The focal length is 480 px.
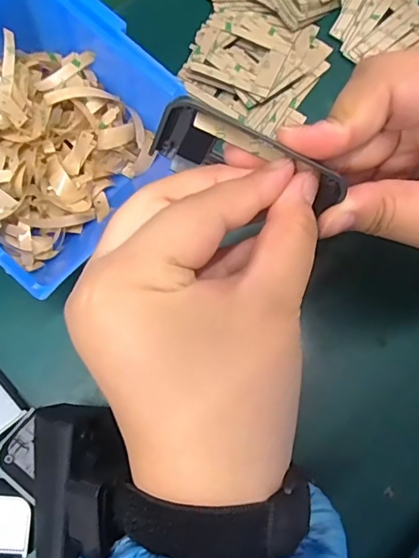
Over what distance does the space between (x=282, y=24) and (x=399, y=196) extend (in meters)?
0.18

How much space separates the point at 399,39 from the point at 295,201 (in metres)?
0.21

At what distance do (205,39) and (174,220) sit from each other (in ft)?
0.67

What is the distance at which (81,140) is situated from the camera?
0.27 meters

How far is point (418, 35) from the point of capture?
1.070 ft

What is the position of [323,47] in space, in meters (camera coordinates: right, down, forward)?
(0.070, -0.144, 0.324)

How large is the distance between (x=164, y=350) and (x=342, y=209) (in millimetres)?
96

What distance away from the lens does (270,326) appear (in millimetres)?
158

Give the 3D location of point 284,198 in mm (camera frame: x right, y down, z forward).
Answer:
(26, -28, 179)

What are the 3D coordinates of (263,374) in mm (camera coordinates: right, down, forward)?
(16, 31, 153)

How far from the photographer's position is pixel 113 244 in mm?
161

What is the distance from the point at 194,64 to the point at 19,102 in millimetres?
107

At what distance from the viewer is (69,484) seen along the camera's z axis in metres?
0.17

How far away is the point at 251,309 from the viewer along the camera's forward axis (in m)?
0.15

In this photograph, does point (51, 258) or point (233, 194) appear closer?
point (233, 194)

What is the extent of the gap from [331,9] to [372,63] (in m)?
0.18

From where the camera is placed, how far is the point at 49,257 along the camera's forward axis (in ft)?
0.86

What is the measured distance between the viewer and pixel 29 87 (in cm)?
26.4

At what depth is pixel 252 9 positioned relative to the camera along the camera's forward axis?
322 mm
